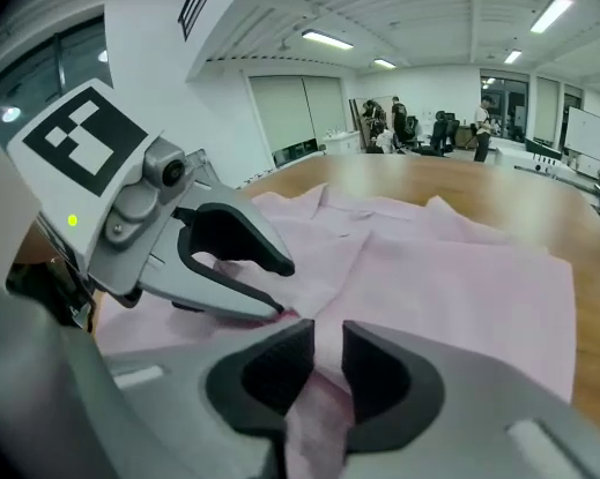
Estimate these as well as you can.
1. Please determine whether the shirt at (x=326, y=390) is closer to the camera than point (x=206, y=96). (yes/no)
Yes.
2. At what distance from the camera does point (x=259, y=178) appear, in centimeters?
353.9 centimeters.
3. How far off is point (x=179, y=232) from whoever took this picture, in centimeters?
10.9 centimeters.
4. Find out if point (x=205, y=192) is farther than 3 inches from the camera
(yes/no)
Yes.
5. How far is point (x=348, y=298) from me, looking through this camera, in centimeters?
15.2 centimeters.
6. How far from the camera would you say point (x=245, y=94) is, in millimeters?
2901 millimeters.
